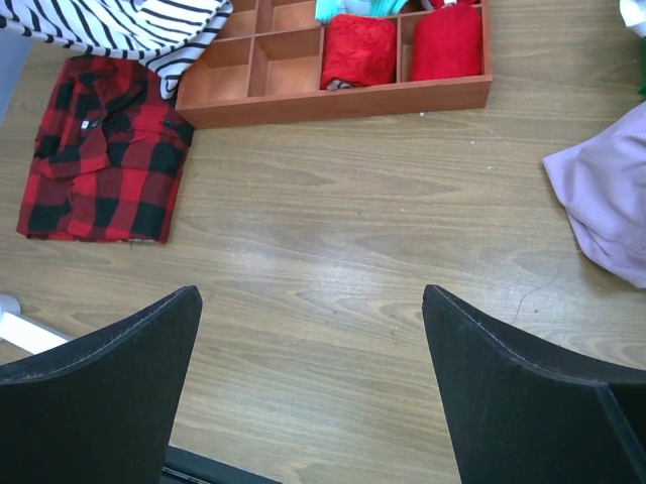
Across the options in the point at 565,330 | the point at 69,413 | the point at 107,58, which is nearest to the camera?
the point at 69,413

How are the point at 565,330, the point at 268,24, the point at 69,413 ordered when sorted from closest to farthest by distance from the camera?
1. the point at 69,413
2. the point at 565,330
3. the point at 268,24

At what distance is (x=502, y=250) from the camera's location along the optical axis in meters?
0.388

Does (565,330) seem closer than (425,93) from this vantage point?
Yes

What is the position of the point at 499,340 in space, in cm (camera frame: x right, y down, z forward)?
(4.0, 2.2, 9.1)

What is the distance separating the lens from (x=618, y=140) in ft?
1.041

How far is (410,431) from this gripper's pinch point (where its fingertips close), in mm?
285

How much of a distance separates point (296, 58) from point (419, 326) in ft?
1.152

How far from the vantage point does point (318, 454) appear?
386mm

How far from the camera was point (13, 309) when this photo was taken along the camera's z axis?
0.498m

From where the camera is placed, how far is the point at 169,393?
120 mm

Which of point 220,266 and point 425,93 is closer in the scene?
point 425,93

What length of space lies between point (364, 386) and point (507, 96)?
0.339 metres

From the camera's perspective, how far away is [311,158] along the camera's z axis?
459 mm

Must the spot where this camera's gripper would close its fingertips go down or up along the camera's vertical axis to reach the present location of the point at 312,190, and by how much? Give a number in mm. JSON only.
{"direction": "up", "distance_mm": 81}

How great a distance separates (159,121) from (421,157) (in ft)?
1.032

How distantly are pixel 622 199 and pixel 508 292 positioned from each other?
124mm

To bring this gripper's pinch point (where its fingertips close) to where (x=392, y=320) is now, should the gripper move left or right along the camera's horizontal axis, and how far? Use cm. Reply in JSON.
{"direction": "right", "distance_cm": 7.3}

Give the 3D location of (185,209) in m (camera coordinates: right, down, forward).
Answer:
(-0.172, -0.043, 0.484)

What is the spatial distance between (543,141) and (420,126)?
0.413 ft

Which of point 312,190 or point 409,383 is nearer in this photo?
point 409,383

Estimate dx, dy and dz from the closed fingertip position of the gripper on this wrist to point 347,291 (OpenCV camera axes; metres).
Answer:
(0.029, 0.030, 0.266)

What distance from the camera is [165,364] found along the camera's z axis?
0.117 meters

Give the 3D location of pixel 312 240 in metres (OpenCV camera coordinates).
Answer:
(-0.015, -0.004, 0.437)

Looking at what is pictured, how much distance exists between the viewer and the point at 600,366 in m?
0.073

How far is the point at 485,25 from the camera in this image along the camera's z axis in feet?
1.291
